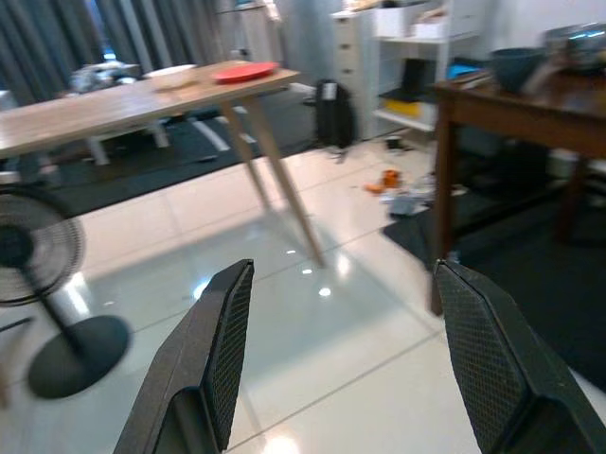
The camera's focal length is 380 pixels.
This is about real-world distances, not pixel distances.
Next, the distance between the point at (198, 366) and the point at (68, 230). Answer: 43.4 inches.
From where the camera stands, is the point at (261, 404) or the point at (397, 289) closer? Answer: The point at (261, 404).
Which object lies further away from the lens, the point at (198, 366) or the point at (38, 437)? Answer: The point at (38, 437).
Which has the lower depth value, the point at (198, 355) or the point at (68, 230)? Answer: The point at (198, 355).
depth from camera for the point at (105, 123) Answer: 34.2 inches.
